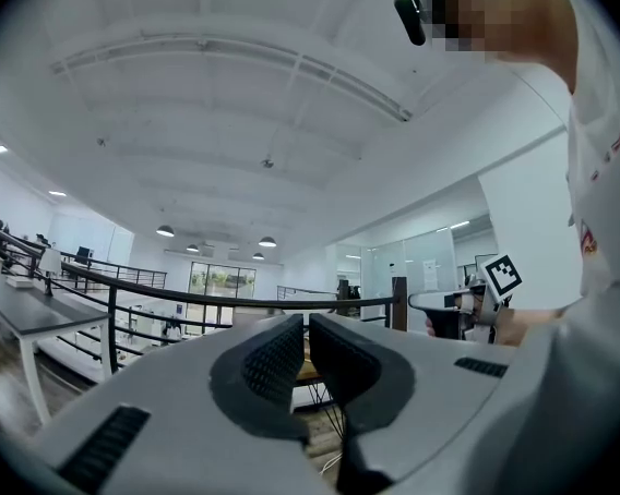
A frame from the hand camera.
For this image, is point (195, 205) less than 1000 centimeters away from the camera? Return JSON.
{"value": true}
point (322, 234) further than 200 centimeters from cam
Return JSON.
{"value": true}
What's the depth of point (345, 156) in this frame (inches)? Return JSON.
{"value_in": 119.0}
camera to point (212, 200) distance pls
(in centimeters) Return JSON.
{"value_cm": 466.2}
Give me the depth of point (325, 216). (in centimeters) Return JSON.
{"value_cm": 409.4}
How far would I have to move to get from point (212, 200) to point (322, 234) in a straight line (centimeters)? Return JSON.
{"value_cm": 365.7}
